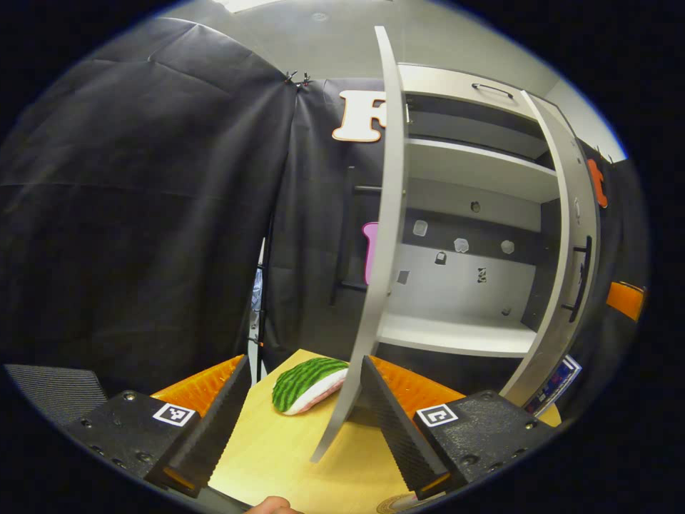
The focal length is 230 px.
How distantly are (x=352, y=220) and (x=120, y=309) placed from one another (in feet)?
2.406

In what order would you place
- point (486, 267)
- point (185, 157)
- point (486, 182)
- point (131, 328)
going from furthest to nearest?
point (486, 267)
point (486, 182)
point (185, 157)
point (131, 328)

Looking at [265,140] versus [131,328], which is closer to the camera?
[131,328]

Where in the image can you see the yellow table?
[280, 457]

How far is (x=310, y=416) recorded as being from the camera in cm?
44.0

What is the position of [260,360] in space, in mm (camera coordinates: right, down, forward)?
(-348, 528, 870)

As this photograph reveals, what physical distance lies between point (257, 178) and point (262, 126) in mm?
215

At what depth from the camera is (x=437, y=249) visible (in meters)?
0.629

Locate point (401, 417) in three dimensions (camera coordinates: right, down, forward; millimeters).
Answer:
(28, 74, 70)

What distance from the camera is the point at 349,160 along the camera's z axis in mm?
751

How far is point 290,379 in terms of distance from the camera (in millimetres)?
506

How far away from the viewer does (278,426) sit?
0.382 meters

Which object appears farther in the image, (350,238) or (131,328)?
(350,238)

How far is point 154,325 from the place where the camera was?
0.377 m

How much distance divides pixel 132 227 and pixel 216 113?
1.349 feet

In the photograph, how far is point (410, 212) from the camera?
25.66 inches

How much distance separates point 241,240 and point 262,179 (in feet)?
0.795

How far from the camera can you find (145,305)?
35.6cm
